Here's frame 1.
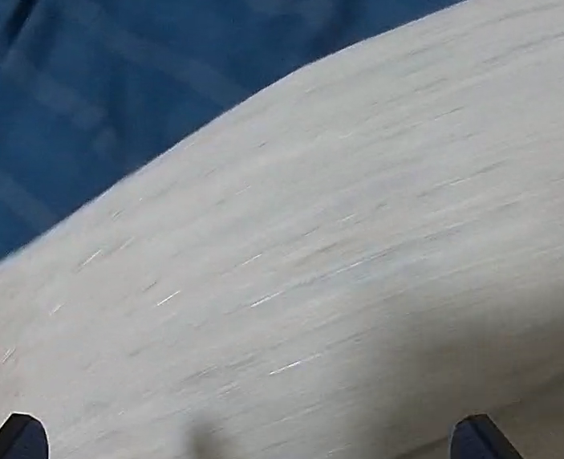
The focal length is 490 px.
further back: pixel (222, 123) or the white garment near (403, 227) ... pixel (222, 123)
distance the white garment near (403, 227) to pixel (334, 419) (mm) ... 67
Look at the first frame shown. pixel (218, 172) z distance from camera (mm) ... 193
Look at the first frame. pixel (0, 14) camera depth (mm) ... 283
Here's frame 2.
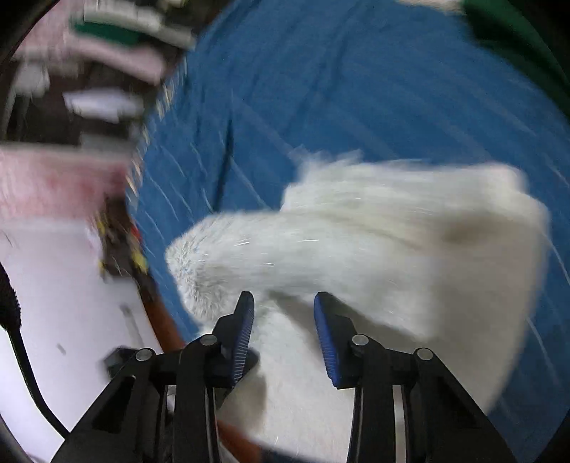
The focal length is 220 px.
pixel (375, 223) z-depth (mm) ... 109
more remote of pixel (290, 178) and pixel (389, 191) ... pixel (290, 178)
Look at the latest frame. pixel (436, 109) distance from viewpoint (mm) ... 85
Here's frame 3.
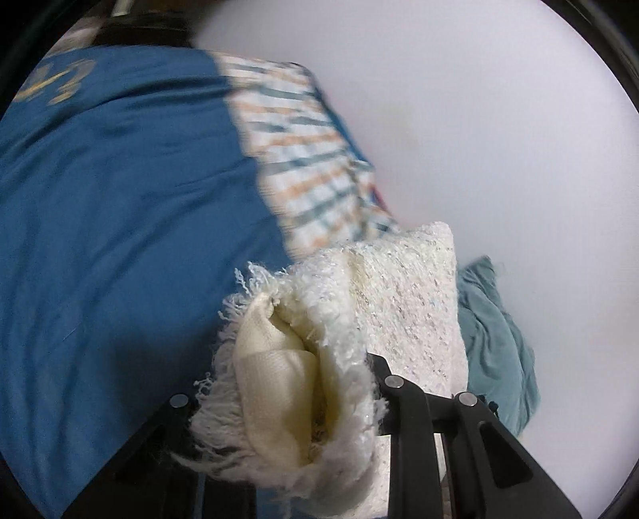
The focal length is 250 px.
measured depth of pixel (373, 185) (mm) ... 874
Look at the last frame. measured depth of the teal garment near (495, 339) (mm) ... 826
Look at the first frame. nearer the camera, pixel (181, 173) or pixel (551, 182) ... pixel (551, 182)
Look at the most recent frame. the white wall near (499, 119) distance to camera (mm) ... 688
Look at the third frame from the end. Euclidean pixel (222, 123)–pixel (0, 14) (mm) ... 219
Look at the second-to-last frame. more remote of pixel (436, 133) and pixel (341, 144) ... pixel (341, 144)
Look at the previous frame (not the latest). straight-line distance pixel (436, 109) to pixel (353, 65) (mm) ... 68
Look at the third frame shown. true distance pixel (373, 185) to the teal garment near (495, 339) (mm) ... 828
